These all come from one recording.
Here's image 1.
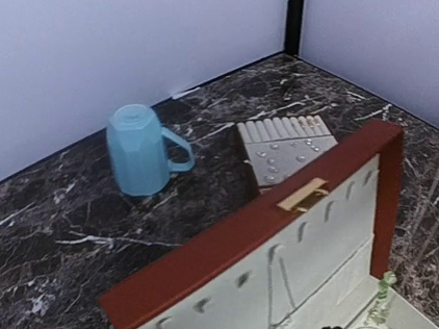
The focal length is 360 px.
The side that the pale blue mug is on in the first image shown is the left.
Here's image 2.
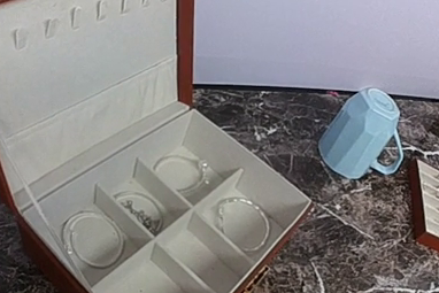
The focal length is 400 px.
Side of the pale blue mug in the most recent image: right.
